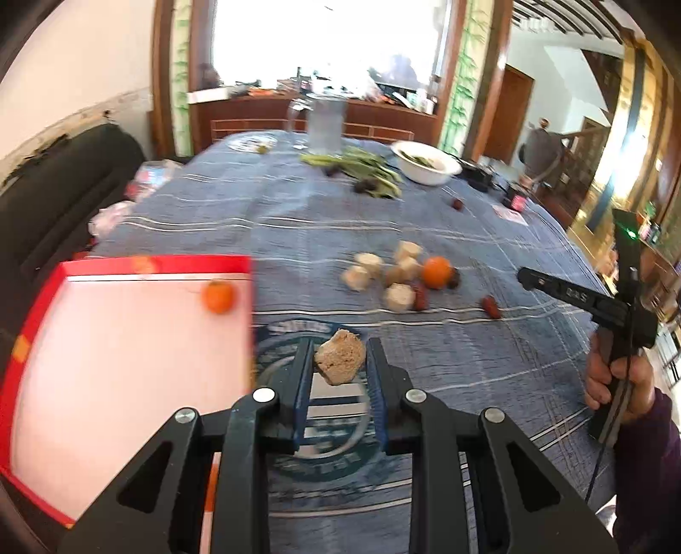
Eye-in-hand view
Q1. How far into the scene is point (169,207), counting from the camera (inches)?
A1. 13.2 inches

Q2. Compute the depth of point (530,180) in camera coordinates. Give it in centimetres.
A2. 44.7 centimetres

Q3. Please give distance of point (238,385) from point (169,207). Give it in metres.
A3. 0.316 metres

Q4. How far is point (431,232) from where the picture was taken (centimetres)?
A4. 36.3 centimetres

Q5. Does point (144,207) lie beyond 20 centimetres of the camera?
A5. yes

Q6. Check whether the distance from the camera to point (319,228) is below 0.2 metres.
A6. no

